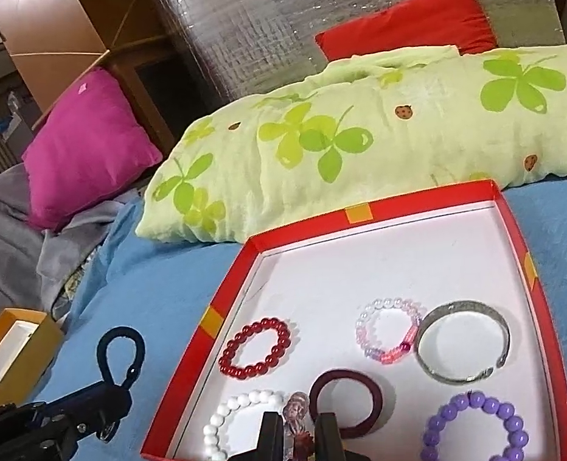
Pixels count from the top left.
In the actual world, point (531, 452) is how far from point (71, 306)? (in centimeters) A rough figure will do. Answer in a sentence. From point (531, 452) to point (71, 306) it is 70 cm.
checking depth order, point (17, 282) or point (311, 341) nearer the camera? Answer in a sentence. Of the two, point (17, 282) and point (311, 341), the one nearest the camera is point (311, 341).
Given 50 cm, is point (453, 137) nearer the camera than that? Return a boolean. true
Camera distance of point (71, 306)? (in centimeters) A rough figure will do. Answer in a sentence. The range from the camera to point (71, 306) is 61 cm.
What's the as-the-crow-flies distance from point (311, 341) to point (390, 381)? (in centimeters) A rough figure will do. Answer in a sentence. The actual distance between point (311, 341) and point (390, 381) is close to 8 cm.
I'm wondering how far point (453, 137) is from point (17, 282). (in centimeters) A rough figure will do. Answer in a sentence. Going straight from point (17, 282) to point (453, 137) covers 86 cm.
closest to cam between point (390, 381) and point (97, 139)? Answer in a sentence. When point (390, 381) and point (97, 139) are compared by distance to the camera, the closer is point (390, 381).
